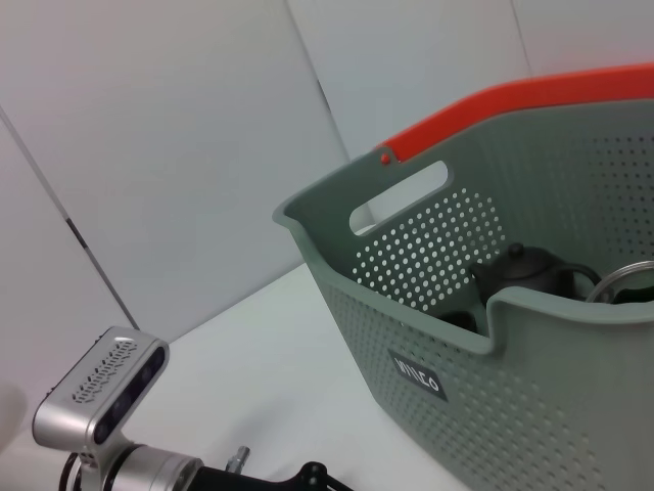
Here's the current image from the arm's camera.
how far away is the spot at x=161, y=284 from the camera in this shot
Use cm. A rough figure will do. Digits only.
87
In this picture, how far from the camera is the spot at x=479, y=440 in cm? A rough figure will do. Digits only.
36
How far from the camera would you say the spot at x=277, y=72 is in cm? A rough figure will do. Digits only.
87
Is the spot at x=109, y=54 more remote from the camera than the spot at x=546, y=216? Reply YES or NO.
YES
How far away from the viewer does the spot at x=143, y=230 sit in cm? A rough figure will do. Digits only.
84
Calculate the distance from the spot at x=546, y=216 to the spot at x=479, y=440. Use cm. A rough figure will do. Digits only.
29
